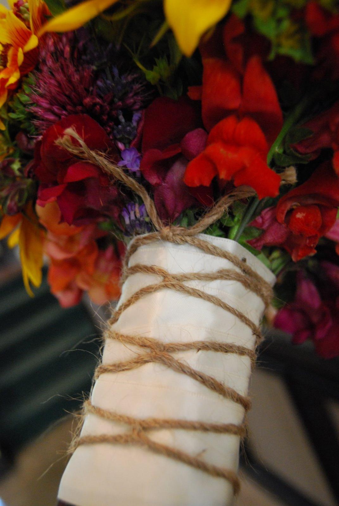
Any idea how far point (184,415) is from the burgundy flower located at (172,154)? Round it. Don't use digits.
Four inches

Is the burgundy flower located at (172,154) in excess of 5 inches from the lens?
Yes

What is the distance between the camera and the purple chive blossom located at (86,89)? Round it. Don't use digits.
Eight inches

